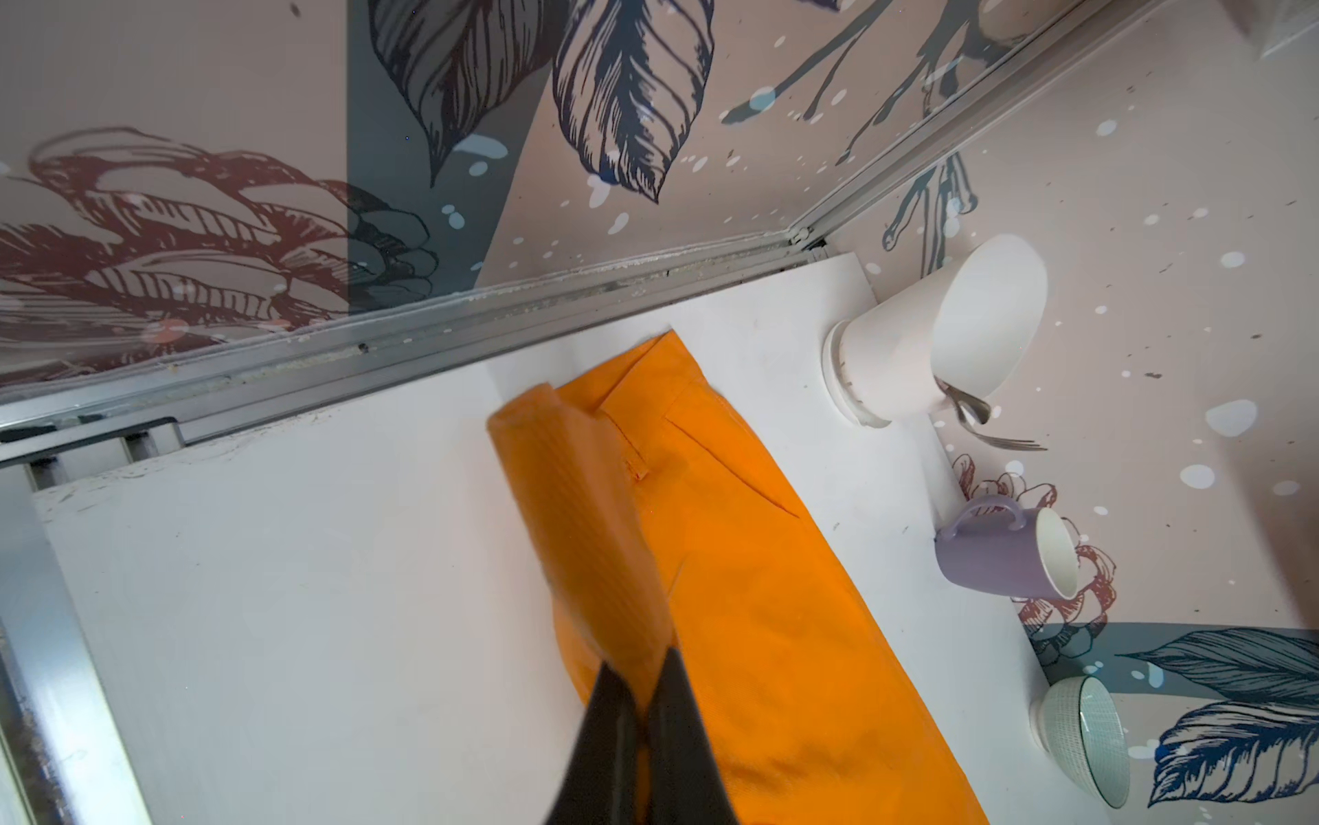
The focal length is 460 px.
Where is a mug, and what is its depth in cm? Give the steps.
Pixel: (1005, 551)
Edge pixels: (1001, 594), (1017, 502)
Size in the image = √((1017 − 1001)² + (594 − 502)²) = 93 px
Real size ≈ 9.4 cm
Depth = focal length × real size / size in the image = 460 × 9.4 / 93 = 46.5 cm
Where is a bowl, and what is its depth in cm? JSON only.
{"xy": [1074, 717], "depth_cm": 47.8}
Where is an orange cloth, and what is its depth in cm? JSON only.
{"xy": [826, 740], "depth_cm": 36.0}
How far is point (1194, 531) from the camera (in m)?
0.456
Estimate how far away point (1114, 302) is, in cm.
44.5
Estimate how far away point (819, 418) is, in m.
0.468
